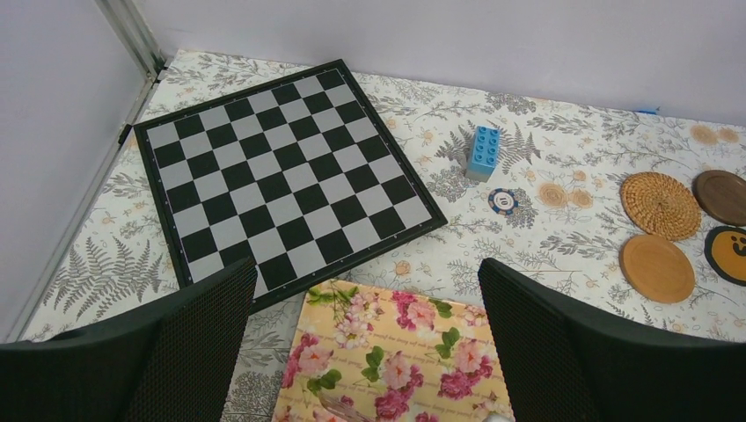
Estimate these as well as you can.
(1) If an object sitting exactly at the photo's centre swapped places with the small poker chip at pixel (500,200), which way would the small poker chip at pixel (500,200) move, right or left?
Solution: Left.
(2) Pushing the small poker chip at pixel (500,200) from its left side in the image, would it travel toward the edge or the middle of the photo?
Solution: The edge.
